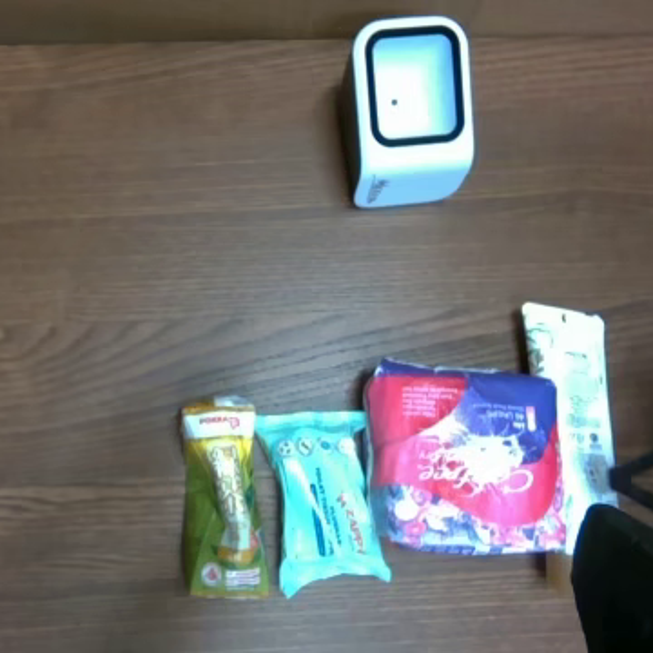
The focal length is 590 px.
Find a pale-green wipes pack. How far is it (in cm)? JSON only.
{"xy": [309, 438], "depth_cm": 43.2}
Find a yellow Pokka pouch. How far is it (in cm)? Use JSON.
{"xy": [224, 552], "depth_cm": 39.5}
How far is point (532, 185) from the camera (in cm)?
51.0
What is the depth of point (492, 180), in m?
0.51
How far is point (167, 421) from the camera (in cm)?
45.3
